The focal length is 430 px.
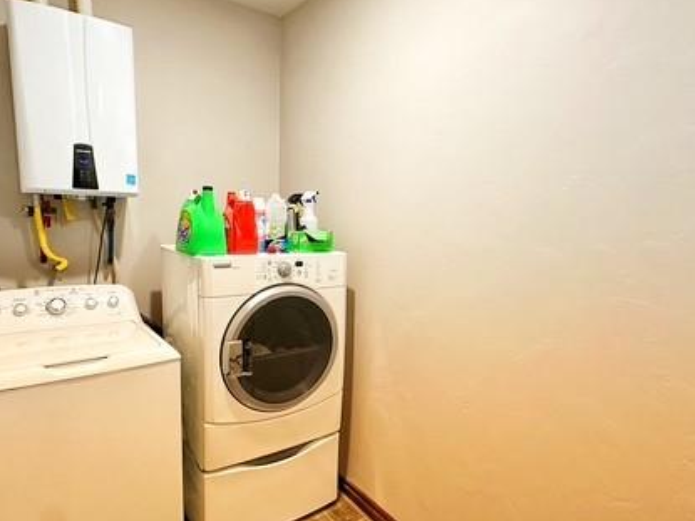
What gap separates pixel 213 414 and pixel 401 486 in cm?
80

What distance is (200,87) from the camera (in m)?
2.08

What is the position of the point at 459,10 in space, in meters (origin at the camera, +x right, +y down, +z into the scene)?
(0.35, -0.78, 1.41)

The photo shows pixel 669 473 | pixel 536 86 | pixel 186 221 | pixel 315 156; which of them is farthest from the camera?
pixel 315 156

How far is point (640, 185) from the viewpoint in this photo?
1.02 m

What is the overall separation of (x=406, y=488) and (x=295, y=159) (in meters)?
1.62

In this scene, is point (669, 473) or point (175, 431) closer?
point (669, 473)

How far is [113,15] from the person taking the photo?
72.0 inches

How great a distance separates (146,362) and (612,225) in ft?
4.51

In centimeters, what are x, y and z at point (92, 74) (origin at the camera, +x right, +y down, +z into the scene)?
(-93, -67, 156)

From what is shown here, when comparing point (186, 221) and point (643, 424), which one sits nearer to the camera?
point (643, 424)

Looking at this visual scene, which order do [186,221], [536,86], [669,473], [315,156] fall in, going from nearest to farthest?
1. [669,473]
2. [536,86]
3. [186,221]
4. [315,156]

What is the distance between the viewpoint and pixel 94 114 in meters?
1.57

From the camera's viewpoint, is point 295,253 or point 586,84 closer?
point 586,84

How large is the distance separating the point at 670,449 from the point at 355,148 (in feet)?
4.71

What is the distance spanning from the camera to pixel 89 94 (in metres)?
1.56

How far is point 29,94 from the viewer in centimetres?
146

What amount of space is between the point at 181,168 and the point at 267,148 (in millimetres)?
482

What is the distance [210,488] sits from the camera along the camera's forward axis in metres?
1.52

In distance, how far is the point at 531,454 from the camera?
1233mm

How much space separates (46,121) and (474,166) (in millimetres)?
1471

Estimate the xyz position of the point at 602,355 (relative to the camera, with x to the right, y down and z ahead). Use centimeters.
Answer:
(64, 24, 109)

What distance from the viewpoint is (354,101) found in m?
1.84
